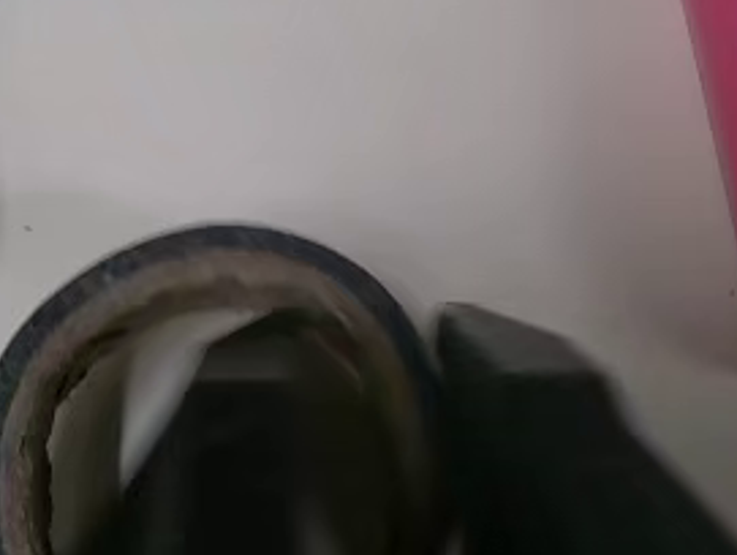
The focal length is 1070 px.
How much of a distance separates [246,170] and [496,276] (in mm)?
27

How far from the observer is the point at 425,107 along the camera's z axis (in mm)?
110

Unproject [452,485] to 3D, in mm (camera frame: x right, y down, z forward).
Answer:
(6, 16, 85)

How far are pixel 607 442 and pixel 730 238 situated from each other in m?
0.041

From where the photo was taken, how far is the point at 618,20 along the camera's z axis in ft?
0.385

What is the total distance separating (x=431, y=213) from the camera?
10.6 cm

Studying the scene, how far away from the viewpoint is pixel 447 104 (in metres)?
0.111

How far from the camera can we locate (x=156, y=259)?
0.319 feet

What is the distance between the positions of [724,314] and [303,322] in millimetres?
42

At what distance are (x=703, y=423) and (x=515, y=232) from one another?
2.5 cm

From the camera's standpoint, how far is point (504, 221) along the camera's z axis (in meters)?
0.106

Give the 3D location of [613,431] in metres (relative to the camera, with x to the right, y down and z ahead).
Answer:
(0.018, 0.011, 0.079)

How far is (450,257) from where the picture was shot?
104 millimetres

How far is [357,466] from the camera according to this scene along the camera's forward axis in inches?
3.45

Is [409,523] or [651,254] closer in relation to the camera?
[409,523]

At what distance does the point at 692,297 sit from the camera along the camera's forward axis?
106mm

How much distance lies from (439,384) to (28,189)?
46mm

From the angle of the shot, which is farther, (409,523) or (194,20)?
(194,20)

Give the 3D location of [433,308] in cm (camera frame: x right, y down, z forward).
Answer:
(0.6, 0.3, 10.2)

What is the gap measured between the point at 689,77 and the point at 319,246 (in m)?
0.046

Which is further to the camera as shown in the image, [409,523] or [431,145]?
[431,145]
